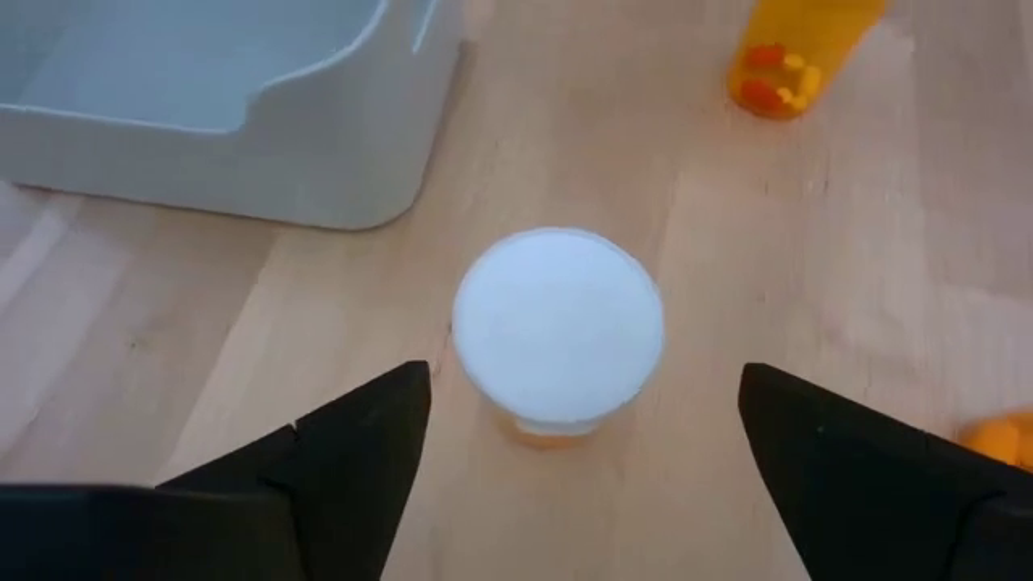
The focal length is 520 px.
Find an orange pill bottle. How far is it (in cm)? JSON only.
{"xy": [801, 37], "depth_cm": 18.4}
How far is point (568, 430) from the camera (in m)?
0.11
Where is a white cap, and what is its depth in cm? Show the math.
Position in the image: (557, 309)
Opposite edges: (498, 405), (616, 247)
Size in the image = sqrt((616 - 498)^2 + (405 - 247)^2) = 197 px
Actual size: about 4.4 cm
Distance = focal length * actual size / size in the image = 520 * 4.4 / 197 = 11.6 cm
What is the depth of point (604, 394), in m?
0.10
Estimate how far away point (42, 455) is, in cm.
16.0
